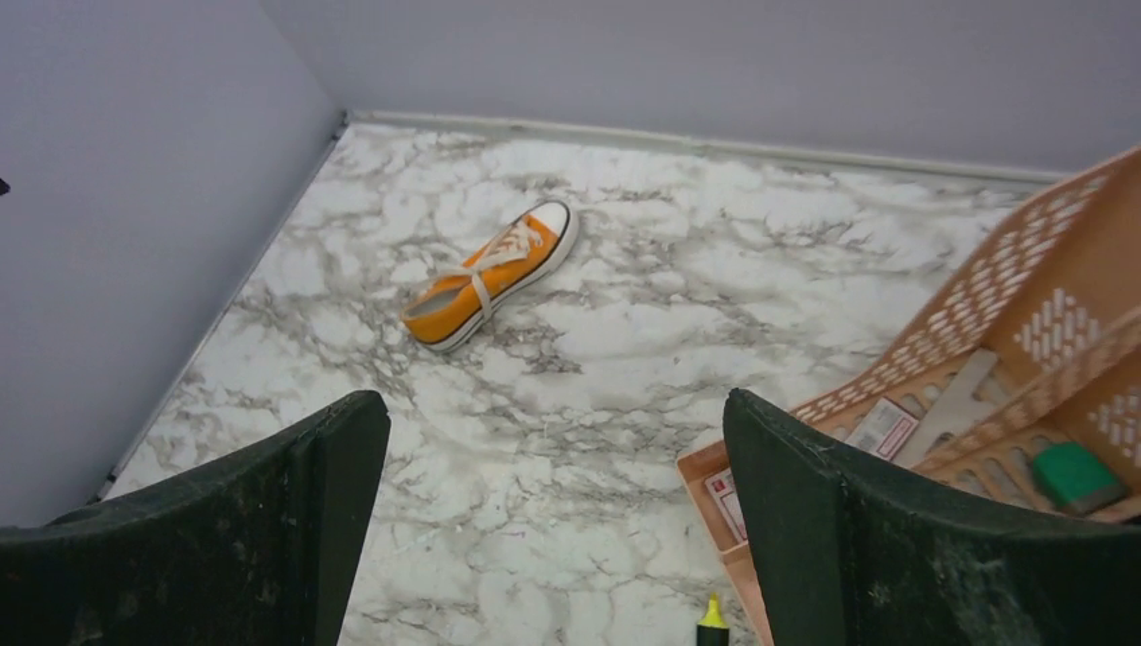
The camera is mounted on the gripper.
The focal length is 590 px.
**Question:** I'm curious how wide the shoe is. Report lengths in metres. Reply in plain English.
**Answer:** 0.06 m, roughly.

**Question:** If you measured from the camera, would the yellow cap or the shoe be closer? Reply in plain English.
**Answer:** The nearer one is the yellow cap.

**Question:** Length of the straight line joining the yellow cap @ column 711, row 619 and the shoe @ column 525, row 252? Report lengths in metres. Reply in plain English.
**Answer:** My estimate is 0.43 m.

